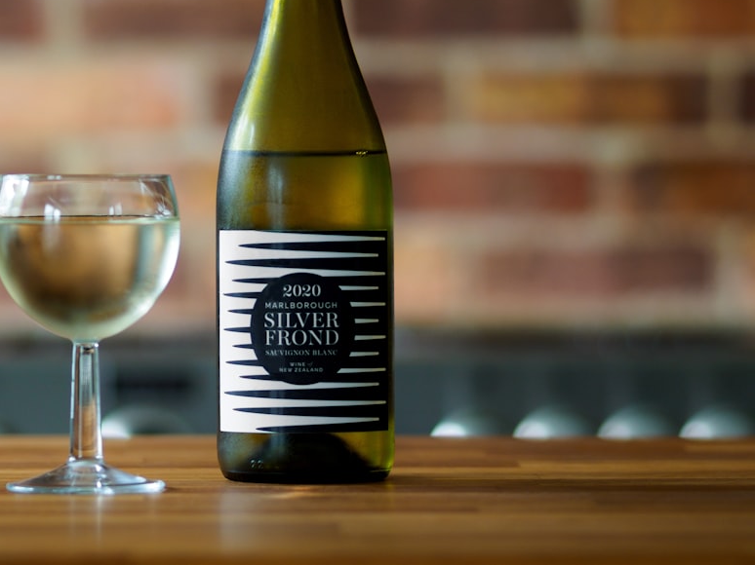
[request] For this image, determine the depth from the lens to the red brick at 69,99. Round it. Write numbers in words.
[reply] one hundred ninety-eight centimetres
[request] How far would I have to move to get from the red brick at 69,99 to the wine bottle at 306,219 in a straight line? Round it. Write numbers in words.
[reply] seventy-five centimetres
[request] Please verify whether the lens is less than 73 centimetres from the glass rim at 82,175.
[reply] no
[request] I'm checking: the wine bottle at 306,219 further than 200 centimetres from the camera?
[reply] no
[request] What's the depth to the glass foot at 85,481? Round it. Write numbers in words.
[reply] one hundred sixteen centimetres
